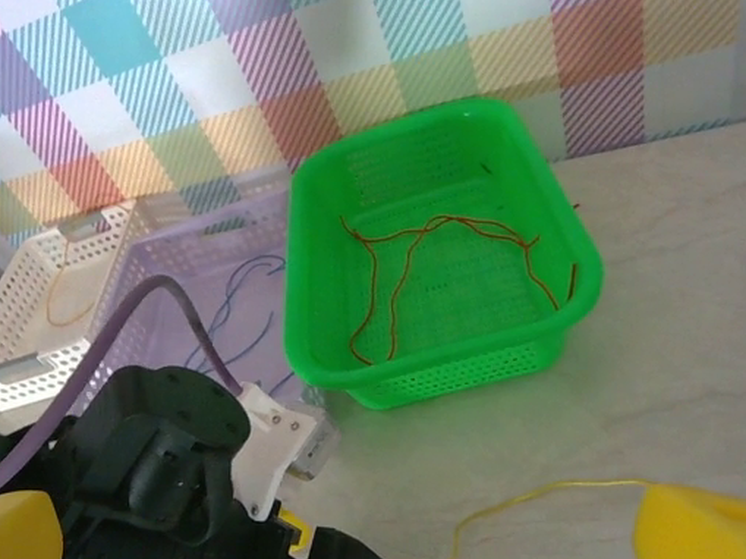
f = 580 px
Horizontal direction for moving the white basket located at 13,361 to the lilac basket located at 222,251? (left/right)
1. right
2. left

1

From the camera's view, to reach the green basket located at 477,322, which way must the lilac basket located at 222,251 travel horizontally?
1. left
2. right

2

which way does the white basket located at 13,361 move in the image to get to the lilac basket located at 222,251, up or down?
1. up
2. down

1

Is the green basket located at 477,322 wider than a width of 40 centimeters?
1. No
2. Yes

1

